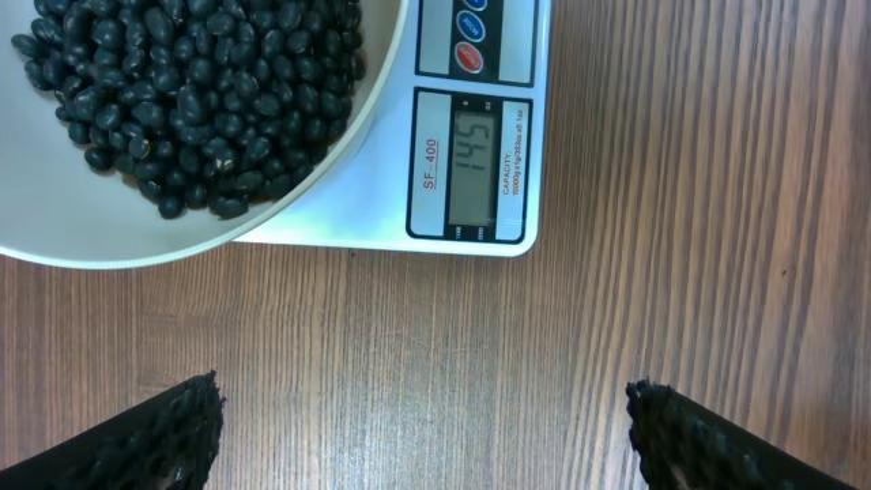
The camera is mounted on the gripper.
In the gripper's forward direction, the gap from the tips to the white bowl @ (79,222) measures 63 mm.
The off-center distance of the white bowl @ (79,222) from the gripper centerline is 118 mm to the left.
In the gripper frame, the vertical correction needed to align with the white bowl @ (79,222) is 15 mm up.
Measured along the approach axis, the fingertips are short of the display @ (470,213) by 117 mm.
The left/right displacement of the display @ (470,213) relative to the tool tip is 16 mm to the right.
The gap between the jaw tips and the scale @ (433,191) is about 119 mm.
